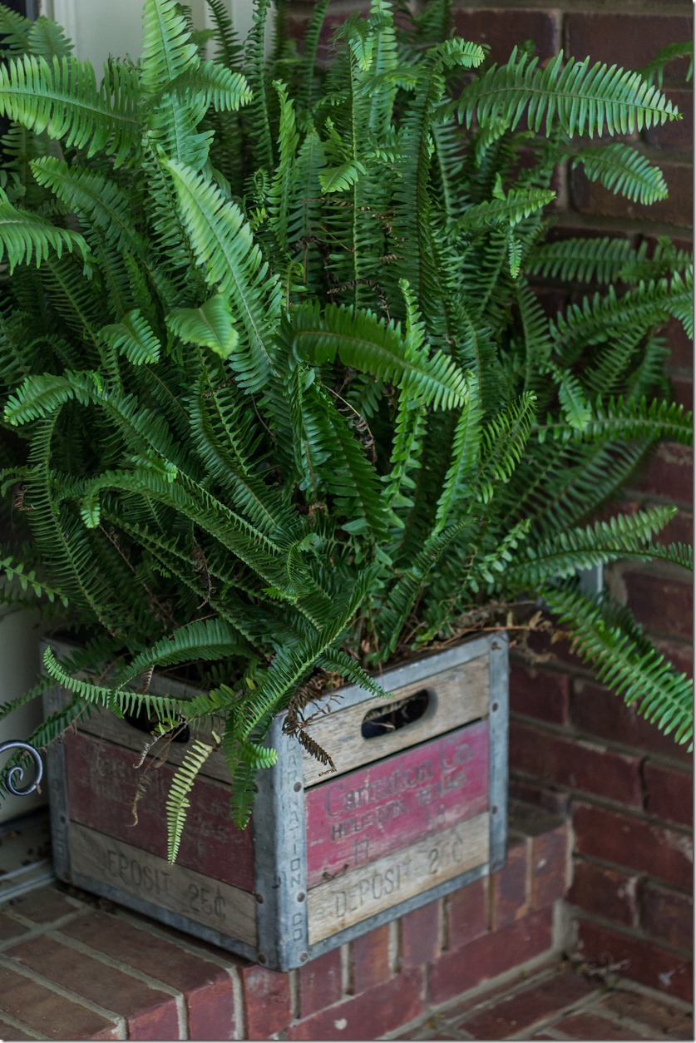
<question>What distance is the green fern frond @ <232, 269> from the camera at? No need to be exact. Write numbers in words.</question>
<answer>six feet</answer>
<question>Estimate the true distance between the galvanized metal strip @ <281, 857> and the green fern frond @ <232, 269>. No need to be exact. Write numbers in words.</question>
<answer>two feet</answer>
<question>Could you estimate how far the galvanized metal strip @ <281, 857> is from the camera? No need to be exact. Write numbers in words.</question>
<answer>six feet</answer>
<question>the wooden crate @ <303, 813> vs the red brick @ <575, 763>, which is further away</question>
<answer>the red brick</answer>
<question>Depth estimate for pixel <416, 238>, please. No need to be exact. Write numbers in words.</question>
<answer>six feet</answer>
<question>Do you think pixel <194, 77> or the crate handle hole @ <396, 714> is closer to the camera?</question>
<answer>pixel <194, 77></answer>
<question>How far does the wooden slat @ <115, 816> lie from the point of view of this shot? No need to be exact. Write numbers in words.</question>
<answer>seven feet</answer>
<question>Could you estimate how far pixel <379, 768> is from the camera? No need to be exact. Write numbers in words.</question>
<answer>six feet</answer>
